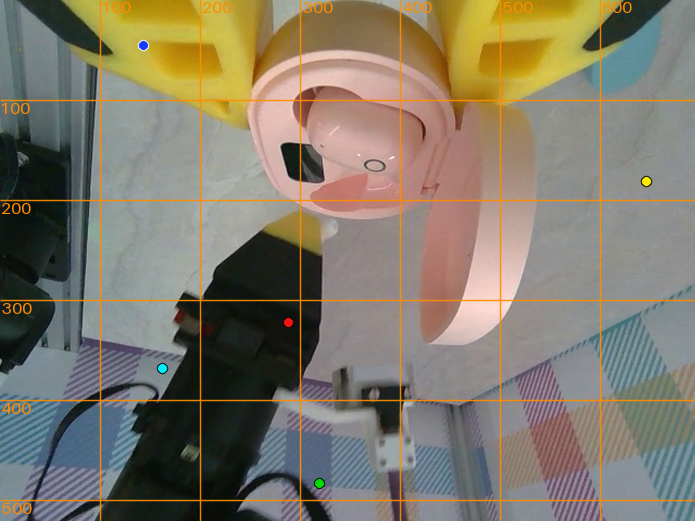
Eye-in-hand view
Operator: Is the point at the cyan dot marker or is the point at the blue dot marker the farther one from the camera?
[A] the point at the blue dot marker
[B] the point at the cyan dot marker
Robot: B
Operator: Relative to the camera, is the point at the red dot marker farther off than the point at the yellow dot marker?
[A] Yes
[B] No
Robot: B
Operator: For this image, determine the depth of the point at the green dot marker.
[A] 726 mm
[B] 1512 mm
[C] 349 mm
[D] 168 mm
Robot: A
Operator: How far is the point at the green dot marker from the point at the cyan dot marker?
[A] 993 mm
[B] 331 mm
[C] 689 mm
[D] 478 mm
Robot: B
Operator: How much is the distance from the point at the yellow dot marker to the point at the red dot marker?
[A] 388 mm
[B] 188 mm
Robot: A
